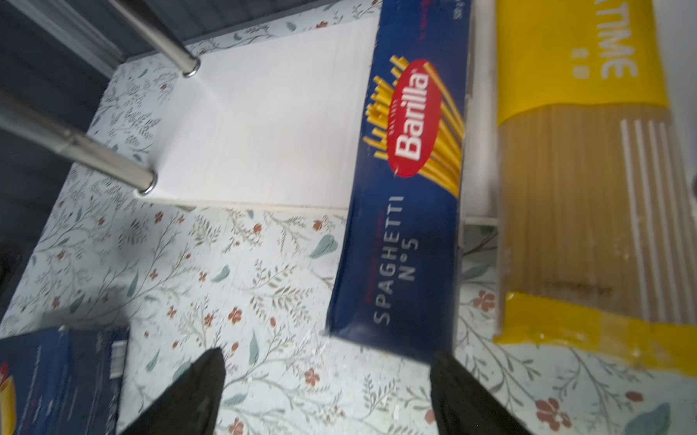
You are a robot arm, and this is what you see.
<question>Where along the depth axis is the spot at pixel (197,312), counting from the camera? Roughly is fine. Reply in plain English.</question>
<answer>Looking through the camera, the spot at pixel (197,312) is about 0.29 m away.</answer>
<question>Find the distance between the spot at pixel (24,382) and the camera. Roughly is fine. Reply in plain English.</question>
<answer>From the viewpoint of this photo, the spot at pixel (24,382) is 0.24 m away.</answer>
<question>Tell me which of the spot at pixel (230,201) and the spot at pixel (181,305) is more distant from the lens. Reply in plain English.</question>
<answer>In terms of distance to the camera, between the spot at pixel (230,201) and the spot at pixel (181,305) the larger belongs to the spot at pixel (181,305).</answer>
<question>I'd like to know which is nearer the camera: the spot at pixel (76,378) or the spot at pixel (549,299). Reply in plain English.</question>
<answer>For the spot at pixel (76,378) versus the spot at pixel (549,299), closer to the camera is the spot at pixel (549,299).</answer>
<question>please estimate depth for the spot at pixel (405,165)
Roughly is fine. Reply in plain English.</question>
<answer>The spot at pixel (405,165) is at a depth of 0.17 m.</answer>
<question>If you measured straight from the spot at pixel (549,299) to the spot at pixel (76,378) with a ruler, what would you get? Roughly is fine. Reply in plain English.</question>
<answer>Measured point to point, the spot at pixel (549,299) and the spot at pixel (76,378) are 0.41 m apart.</answer>
